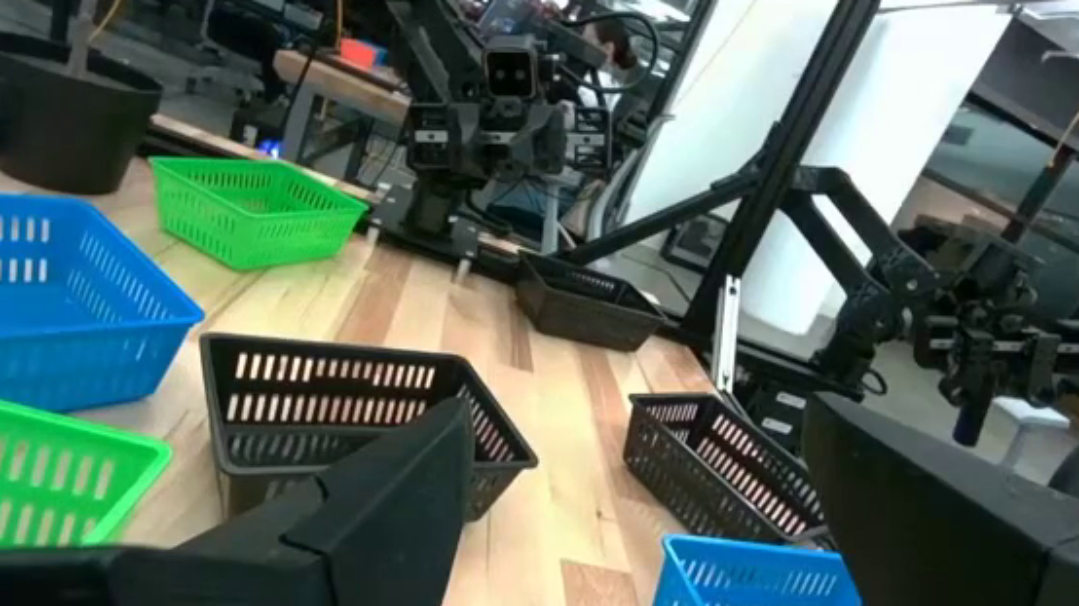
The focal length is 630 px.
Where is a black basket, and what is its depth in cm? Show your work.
Location: (581, 304)
Endpoints: (516, 288), (661, 324)
Span in the image = sqrt((661 - 516)**2 + (324 - 288)**2) = 149 px
True span ~ 17.2 cm
Depth = focal length * true span / span in the image = 630 * 17.2 / 149 = 72.7 cm
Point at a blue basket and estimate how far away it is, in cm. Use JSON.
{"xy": [36, 310], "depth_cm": 36.9}
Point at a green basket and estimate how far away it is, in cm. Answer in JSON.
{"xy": [269, 227], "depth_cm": 52.2}
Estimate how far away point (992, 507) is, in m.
0.065
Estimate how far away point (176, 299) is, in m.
0.339
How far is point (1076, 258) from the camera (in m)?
4.939
